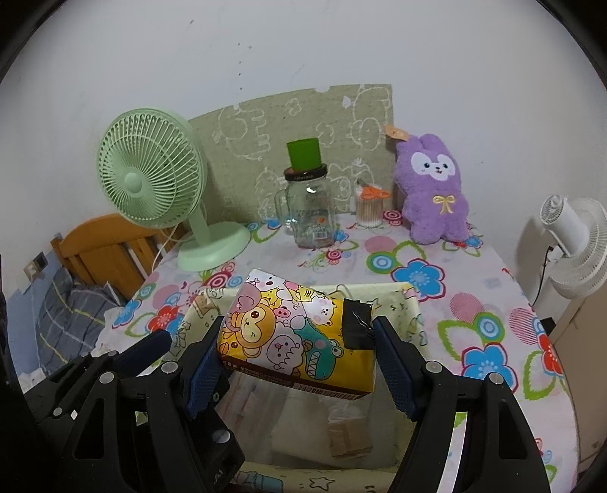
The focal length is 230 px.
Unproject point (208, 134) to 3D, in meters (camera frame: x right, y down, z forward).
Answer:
(-0.209, -0.281, 0.438)

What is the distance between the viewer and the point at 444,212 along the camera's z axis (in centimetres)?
33.6

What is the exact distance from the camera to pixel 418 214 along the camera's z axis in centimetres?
36.0

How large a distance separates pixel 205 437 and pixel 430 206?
407 mm

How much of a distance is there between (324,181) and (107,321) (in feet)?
2.245

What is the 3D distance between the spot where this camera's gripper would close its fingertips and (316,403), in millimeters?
90

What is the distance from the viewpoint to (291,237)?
0.465 meters

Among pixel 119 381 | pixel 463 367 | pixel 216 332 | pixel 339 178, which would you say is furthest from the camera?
pixel 339 178

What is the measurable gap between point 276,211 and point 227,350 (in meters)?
0.476

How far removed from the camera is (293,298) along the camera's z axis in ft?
0.367

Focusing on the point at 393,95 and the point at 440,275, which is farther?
the point at 393,95

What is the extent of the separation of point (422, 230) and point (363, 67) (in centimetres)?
33.3

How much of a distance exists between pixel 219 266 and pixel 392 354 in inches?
15.43

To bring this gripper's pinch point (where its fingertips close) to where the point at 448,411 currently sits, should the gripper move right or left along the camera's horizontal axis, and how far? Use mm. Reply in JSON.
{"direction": "right", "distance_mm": 43}

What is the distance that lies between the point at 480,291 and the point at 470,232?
0.172 metres

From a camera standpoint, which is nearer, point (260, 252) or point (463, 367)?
point (463, 367)

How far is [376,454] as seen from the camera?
12.6cm

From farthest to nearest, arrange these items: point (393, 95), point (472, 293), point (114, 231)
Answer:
point (114, 231), point (393, 95), point (472, 293)

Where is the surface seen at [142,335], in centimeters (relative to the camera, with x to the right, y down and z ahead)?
(-25.7, 12.2, 30.0)

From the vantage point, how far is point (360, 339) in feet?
0.337

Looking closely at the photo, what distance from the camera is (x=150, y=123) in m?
0.233

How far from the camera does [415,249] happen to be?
36.3cm

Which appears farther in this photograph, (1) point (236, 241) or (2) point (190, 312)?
(1) point (236, 241)

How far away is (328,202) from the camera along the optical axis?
37.6cm

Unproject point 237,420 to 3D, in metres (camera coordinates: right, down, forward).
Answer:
(-0.063, 0.158, 0.184)

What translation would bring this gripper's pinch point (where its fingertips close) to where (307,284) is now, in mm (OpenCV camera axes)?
(8, 0, 216)

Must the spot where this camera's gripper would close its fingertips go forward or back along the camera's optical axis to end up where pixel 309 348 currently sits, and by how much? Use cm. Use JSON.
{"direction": "back", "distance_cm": 3.4}
